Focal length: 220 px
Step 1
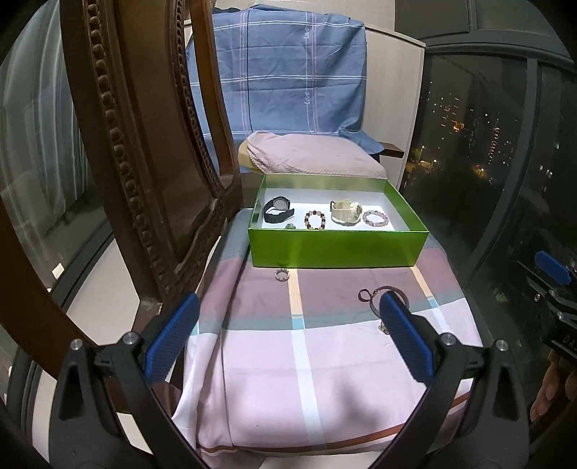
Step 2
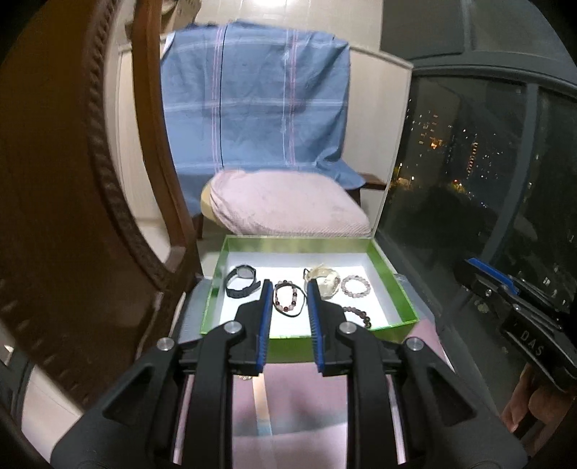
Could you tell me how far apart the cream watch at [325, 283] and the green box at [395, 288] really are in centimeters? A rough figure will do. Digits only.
12

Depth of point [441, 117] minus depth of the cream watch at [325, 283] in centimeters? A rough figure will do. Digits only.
41

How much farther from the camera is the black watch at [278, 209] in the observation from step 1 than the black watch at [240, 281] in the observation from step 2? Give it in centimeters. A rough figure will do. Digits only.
8

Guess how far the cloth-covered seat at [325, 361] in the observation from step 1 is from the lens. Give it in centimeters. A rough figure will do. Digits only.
22

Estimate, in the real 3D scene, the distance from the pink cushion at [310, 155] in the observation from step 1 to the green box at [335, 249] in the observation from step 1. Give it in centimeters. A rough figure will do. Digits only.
32

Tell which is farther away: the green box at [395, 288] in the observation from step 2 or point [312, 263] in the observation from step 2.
point [312, 263] in the observation from step 2

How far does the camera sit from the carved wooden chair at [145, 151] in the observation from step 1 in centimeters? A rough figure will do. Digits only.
15

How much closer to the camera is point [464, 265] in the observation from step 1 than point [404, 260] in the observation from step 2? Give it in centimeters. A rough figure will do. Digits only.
35

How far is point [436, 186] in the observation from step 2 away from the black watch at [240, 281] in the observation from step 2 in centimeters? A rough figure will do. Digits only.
97

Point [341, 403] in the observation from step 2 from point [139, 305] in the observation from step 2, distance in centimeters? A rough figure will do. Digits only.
26

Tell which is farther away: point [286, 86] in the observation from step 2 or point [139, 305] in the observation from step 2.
point [286, 86] in the observation from step 2

